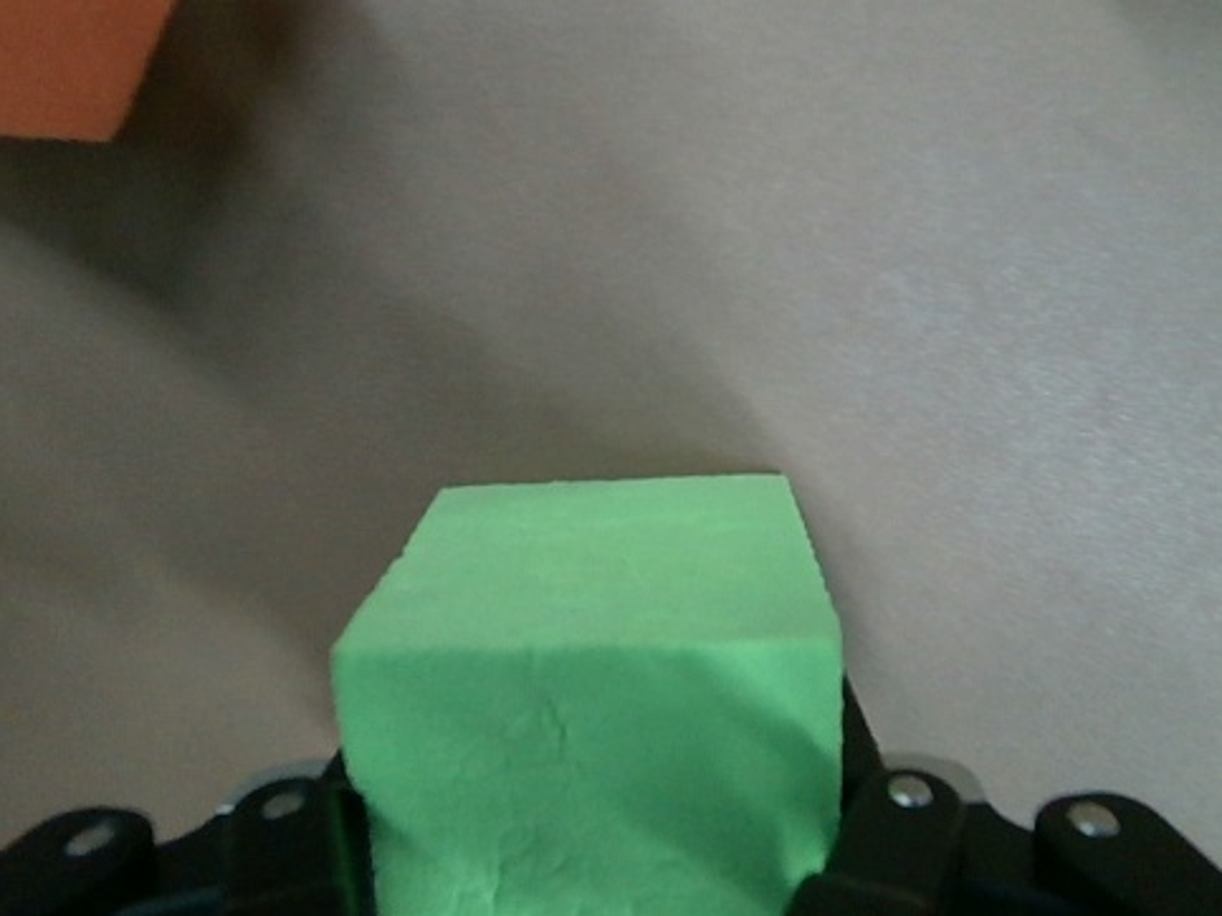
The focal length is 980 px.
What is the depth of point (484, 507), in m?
0.156
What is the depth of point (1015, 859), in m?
0.108
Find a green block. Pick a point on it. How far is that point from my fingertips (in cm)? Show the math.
Where the fingertips would meet: at (622, 694), depth ≈ 16.4 cm
Green block: at (588, 681), depth ≈ 10.9 cm
Forward = object depth - fingertip depth = 10.9 - 16.4 = -5.5 cm
Right of the fingertips ≈ 0.0 cm
Down from the fingertips ≈ -2.1 cm
Straight-line distance = √(forward² + right² + down²) = √((-5.5)² + 0.0² + (-2.1)²) = 5.9 cm
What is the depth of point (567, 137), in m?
0.159
